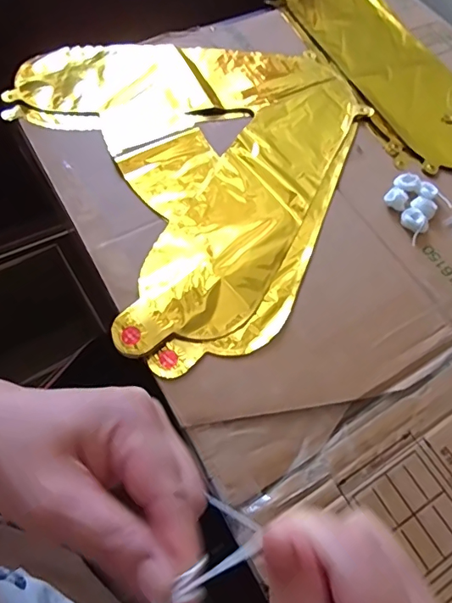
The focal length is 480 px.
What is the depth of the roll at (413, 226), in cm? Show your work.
Edges: (409, 207), (414, 245)
True size ≈ 3.6 cm
Apparent size = √((414 - 409)² + (245 - 207)²) = 38 px
Distance from the camera = focal length · true size / apparent size = 480 · 3.6 / 38 = 45.5 cm
